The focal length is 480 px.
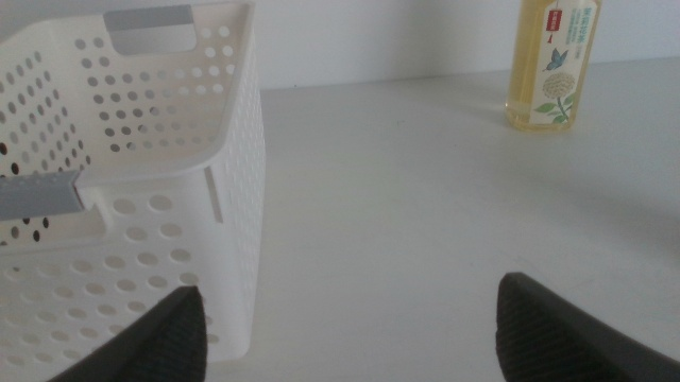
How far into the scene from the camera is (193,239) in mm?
219

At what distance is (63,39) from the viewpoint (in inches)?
15.69

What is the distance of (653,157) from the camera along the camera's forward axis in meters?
0.419

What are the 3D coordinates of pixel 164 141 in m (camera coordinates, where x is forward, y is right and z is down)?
(0.456, -0.166, -0.047)

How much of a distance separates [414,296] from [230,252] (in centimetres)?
13.1

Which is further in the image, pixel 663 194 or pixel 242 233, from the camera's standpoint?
pixel 663 194

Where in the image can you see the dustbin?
(139, 159)

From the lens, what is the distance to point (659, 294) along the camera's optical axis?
29.4cm

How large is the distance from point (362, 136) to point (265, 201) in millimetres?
137

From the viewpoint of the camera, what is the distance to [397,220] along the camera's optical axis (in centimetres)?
37.3

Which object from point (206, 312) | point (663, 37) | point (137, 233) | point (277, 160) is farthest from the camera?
point (663, 37)

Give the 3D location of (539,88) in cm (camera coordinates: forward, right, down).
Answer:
(44.8, 18.4, -9.5)

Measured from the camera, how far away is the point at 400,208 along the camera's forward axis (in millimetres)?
385

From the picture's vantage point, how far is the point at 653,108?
495 millimetres

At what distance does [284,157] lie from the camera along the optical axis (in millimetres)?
464

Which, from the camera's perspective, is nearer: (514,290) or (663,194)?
(514,290)

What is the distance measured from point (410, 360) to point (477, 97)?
36.3 cm

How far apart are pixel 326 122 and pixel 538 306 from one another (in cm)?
43.8
